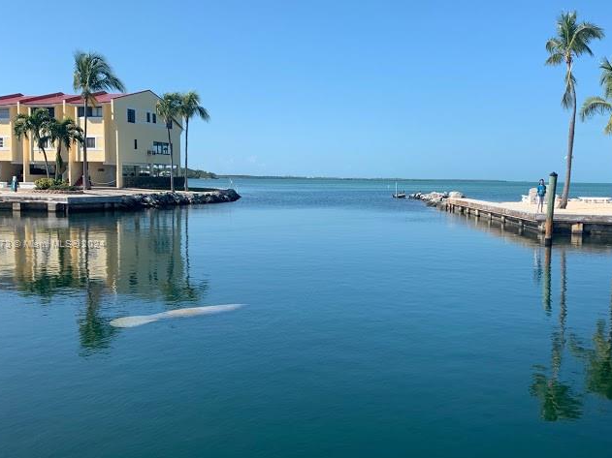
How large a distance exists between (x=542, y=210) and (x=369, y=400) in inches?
1342

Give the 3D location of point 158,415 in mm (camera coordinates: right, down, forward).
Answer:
(-2280, 2898, 9506)

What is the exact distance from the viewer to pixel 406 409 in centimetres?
973

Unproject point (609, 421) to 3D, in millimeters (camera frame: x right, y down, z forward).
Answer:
(4669, 2968, 9257)

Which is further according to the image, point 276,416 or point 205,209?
point 205,209

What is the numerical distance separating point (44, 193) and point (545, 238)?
143 ft

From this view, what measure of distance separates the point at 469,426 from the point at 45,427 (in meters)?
6.32

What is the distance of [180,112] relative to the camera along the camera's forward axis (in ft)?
248

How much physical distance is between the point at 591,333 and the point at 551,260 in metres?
12.7

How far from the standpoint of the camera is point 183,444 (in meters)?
8.53

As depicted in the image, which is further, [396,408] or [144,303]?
[144,303]

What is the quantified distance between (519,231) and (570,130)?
34.6 ft

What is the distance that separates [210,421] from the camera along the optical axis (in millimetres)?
9287

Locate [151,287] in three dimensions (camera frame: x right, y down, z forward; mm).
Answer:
(-4973, 1882, 19933)

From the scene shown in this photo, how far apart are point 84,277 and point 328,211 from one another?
47.7 m

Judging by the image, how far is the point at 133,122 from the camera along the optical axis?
69816mm

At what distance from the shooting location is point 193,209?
62468 mm

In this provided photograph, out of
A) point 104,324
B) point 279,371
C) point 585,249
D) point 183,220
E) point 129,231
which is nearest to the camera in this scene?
point 279,371

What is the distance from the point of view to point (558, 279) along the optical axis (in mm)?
21705

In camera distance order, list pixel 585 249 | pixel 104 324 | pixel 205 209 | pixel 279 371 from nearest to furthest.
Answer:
pixel 279 371
pixel 104 324
pixel 585 249
pixel 205 209

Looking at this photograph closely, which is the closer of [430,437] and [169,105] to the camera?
[430,437]

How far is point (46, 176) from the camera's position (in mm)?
71713

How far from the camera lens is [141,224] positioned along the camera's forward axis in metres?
44.0
